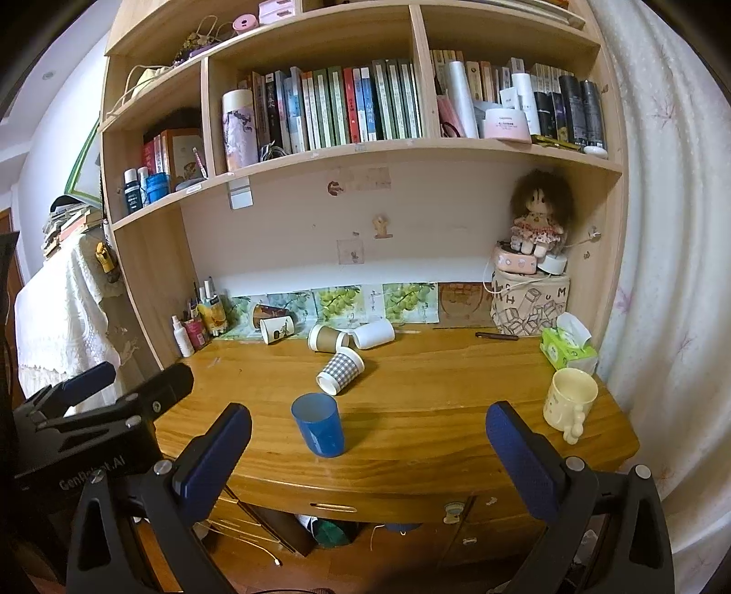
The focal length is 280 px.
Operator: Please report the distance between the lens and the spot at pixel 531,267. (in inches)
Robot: 23.8 in
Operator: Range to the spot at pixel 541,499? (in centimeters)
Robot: 6.5 cm
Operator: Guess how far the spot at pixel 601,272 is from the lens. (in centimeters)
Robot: 44.9 cm
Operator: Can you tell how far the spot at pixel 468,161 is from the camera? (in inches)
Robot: 23.7 in
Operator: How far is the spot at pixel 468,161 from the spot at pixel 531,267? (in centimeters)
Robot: 30.9 cm
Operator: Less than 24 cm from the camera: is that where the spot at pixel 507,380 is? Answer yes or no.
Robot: No
